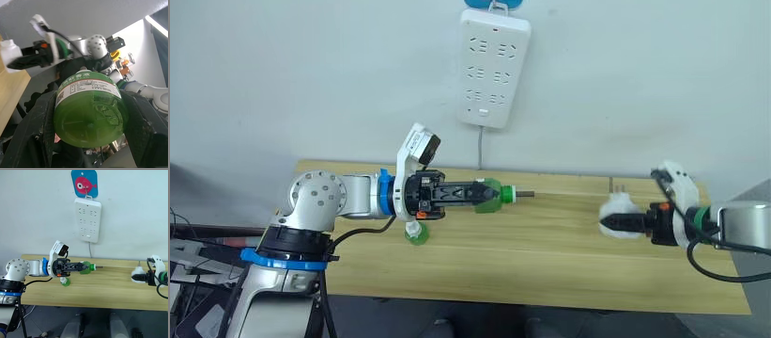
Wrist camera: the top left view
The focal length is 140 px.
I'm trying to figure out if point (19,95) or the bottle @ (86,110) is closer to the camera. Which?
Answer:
bottle @ (86,110)
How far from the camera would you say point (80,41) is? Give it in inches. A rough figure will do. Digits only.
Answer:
15
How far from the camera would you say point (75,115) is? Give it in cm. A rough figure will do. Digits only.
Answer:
7
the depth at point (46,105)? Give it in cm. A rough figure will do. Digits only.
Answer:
7
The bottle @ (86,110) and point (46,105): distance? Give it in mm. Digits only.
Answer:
21
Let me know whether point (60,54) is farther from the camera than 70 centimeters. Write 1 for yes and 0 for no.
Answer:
0
